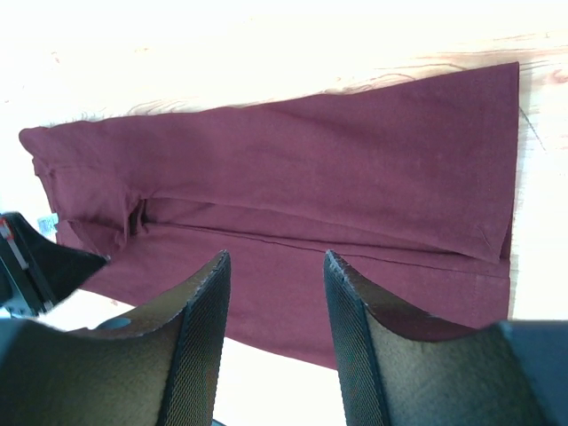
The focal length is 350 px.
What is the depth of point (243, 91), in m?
0.31
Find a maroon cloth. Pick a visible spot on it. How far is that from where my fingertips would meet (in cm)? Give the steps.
Where the fingertips would meet: pixel (277, 258), depth ~ 14.9 cm
Maroon cloth: pixel (393, 177), depth ~ 25.0 cm
Forward = object depth - fingertip depth = 25.0 - 14.9 = 10.1 cm
Right of the fingertips ~ 8.4 cm
Down from the fingertips ~ -4.5 cm
Straight-line distance = sqrt(forward**2 + right**2 + down**2) = sqrt(10.1**2 + 8.4**2 + (-4.5)**2) = 13.9 cm
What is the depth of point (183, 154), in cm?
35.9
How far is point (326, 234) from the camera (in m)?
0.29
